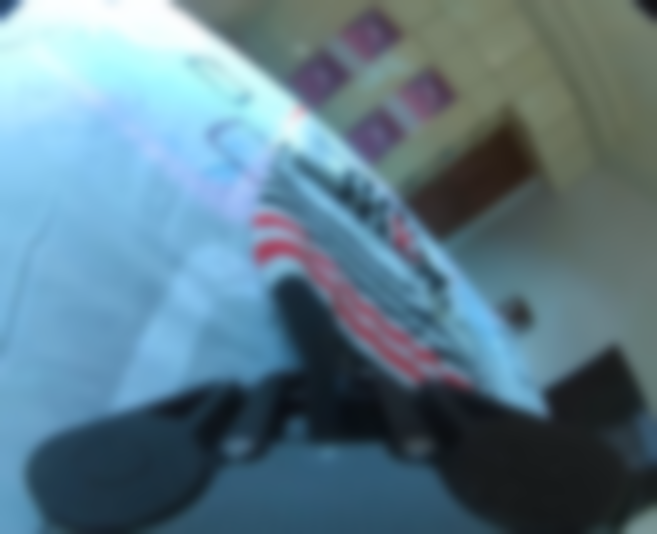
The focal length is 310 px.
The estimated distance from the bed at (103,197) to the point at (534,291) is 3.21 m.
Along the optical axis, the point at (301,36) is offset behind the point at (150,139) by 1.86 m.
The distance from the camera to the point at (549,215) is 2.81 m.
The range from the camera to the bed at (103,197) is 0.13 m.
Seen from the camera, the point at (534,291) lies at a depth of 2.53 m.
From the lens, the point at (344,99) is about 2.43 m away.
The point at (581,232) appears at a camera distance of 2.35 m.
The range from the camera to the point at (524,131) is 2.51 m.
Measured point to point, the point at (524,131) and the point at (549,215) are 1.00 m apart.
